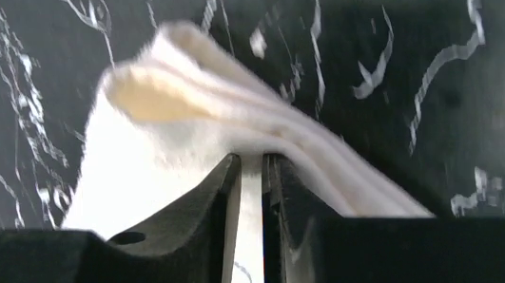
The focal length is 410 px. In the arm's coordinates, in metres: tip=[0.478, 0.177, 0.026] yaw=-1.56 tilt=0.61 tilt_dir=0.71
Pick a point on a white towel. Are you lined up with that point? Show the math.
White towel: pixel (184, 111)
Going straight down, the gripper lands at: (250, 160)
Offset right in the picture ≈ -0.025 m
Offset up in the picture ≈ 0.016 m
Picture right, in the arm's axes = (cos(yaw), sin(yaw)) = (cos(-1.56), sin(-1.56)) = (0.011, -1.000)
Picture up, in the arm's axes = (-sin(yaw), cos(yaw)) = (1.000, 0.011)
Move = offset right × picture right + offset up × picture up = -0.025 × (0.011, -1.000) + 0.016 × (1.000, 0.011) = (0.016, 0.025) m
New position = tip + move = (0.478, 0.177) + (0.016, 0.025) = (0.494, 0.202) m
Length of the move = √(0.016² + 0.025²) = 0.030 m
Lined up (within 0.02 m)? 0.030 ≥ 0.02, so no
